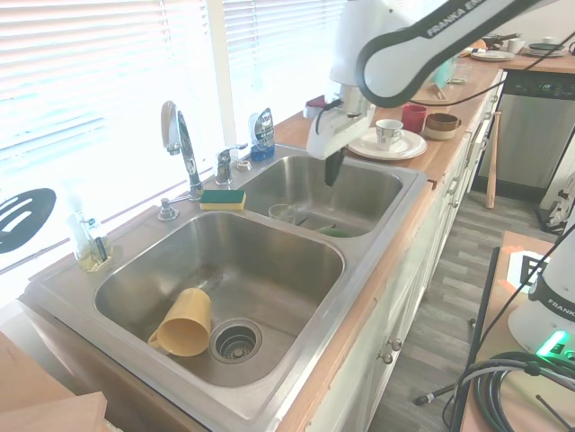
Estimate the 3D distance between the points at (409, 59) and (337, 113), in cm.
17.9
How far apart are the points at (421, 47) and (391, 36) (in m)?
0.044
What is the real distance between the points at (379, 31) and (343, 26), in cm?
5.7
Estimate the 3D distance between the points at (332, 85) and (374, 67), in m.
0.141
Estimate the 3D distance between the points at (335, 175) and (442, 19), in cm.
35.8
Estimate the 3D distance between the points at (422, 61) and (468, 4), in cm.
7.6
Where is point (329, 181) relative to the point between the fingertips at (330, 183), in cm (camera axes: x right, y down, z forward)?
-0.3, -0.3, -1.3
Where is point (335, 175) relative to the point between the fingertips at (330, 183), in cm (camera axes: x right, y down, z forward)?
0.9, -1.5, -2.4
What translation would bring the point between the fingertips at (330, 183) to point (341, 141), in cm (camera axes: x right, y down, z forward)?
1.2, -7.1, -9.1
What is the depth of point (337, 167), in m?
0.741
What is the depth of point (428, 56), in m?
0.466
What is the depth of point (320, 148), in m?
0.628
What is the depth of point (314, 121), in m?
0.621
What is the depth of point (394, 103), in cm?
51.7
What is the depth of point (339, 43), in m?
0.586
